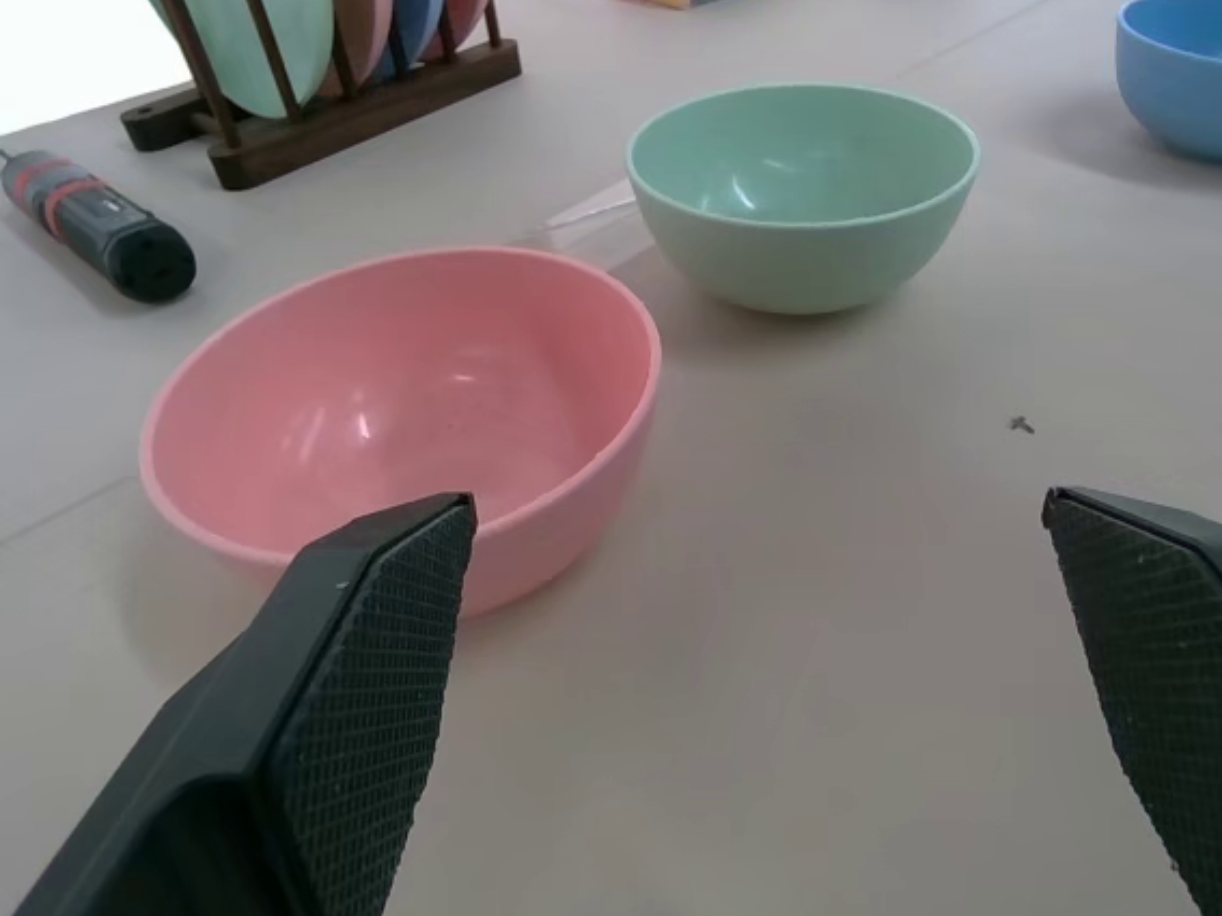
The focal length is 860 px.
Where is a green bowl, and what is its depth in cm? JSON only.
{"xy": [802, 192], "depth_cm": 37.8}
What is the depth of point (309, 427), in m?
0.266
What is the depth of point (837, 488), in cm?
25.6
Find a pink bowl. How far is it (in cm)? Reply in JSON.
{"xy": [410, 410], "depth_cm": 28.1}
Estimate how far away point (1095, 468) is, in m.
0.255
